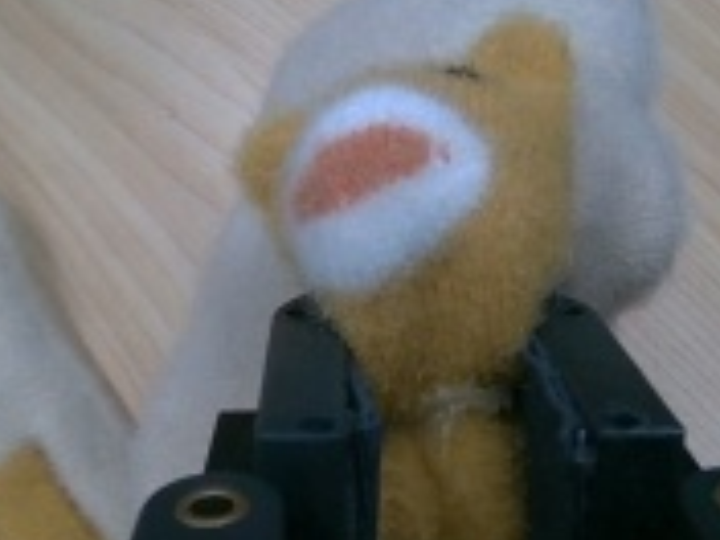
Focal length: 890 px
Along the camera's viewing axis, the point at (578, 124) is 4.2 inches out.
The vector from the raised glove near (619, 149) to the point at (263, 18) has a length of 7.7 inches.
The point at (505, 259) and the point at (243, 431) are 1.2 inches apart.
